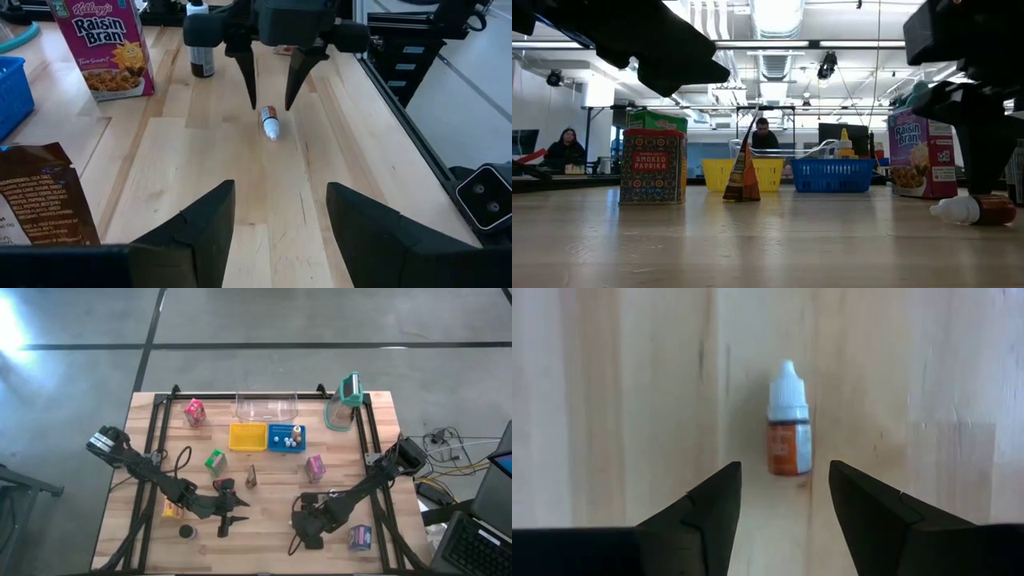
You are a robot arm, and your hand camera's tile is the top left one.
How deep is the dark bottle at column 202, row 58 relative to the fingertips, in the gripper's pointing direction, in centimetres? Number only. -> 28.7
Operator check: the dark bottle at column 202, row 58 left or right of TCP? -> left
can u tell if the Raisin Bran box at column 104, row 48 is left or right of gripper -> left
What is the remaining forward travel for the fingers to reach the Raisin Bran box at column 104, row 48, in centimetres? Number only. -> 20.9
